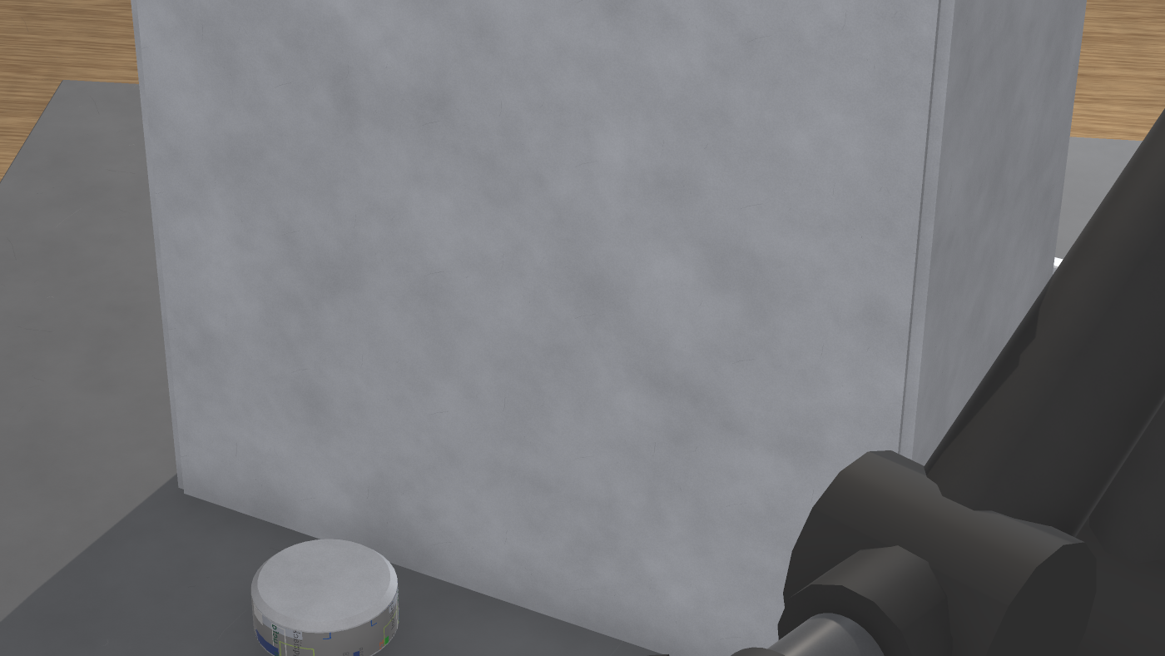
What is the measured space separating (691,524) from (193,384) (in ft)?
1.100

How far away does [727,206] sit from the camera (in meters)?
1.303

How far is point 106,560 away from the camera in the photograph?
1.550m

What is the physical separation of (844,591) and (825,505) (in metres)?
0.059

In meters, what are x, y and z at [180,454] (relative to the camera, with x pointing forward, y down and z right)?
(1.597, 0.079, -0.252)

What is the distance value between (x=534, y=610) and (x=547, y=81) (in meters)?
0.354

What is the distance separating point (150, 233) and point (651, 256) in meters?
0.644

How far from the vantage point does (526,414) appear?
4.720 ft

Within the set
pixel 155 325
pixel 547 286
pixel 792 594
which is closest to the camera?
pixel 792 594

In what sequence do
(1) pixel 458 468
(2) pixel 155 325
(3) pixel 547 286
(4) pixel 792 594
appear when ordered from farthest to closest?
(2) pixel 155 325 > (1) pixel 458 468 > (3) pixel 547 286 > (4) pixel 792 594

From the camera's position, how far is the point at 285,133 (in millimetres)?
1420

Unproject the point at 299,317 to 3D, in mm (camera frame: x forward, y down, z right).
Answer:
(1485, -6, -164)

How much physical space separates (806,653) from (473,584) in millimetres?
544

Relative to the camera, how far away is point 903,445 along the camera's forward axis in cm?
132.9

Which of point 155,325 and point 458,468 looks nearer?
point 458,468

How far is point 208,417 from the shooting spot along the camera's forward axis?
1.563 m

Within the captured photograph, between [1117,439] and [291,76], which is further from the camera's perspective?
[291,76]

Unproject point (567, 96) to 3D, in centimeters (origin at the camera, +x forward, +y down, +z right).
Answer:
(131.6, -11.9, -0.8)

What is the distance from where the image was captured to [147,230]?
188.2 cm

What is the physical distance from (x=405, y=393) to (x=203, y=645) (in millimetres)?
189

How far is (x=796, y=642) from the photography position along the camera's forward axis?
39.85 inches

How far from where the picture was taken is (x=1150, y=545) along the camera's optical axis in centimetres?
120.5
